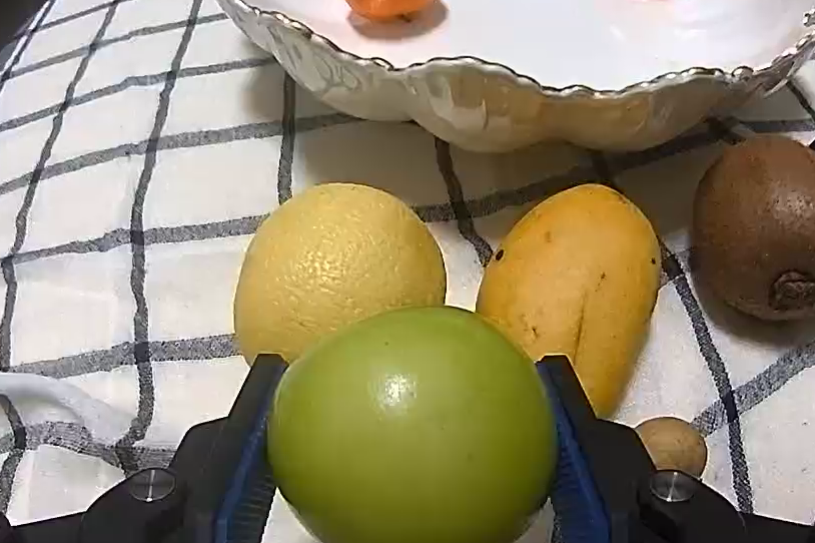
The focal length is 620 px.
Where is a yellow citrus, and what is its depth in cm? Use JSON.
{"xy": [338, 269], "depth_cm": 14.6}
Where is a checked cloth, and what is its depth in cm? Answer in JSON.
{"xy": [98, 154], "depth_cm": 25.2}
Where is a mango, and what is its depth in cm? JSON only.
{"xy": [574, 285], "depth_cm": 15.7}
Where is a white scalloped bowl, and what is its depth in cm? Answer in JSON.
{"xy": [519, 119], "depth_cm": 18.0}
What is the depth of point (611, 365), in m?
0.151
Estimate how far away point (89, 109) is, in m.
0.276
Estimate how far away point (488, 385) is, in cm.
8.9
